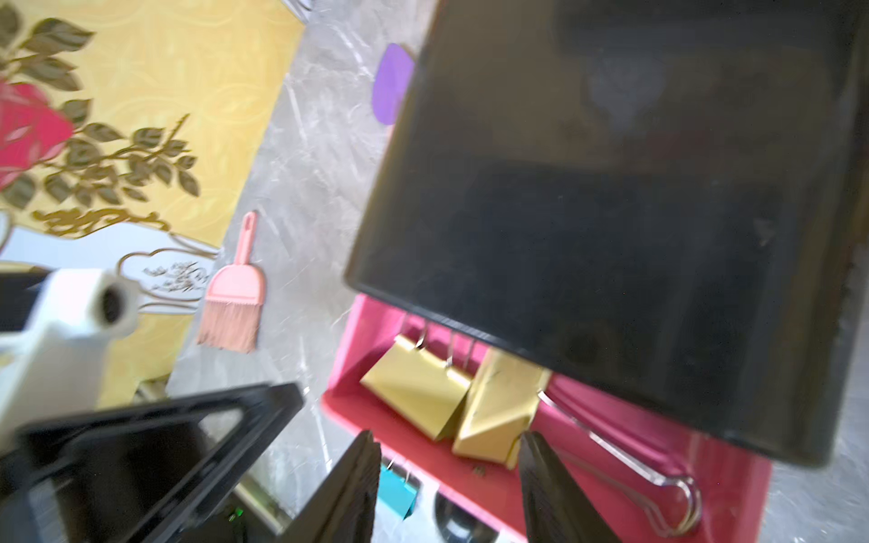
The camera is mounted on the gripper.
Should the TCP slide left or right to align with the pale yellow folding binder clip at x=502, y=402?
Right.
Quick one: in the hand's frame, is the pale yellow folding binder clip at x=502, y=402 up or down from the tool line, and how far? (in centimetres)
2.6 cm down.
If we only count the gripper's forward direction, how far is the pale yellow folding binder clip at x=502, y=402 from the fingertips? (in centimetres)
Around 4.0 cm.
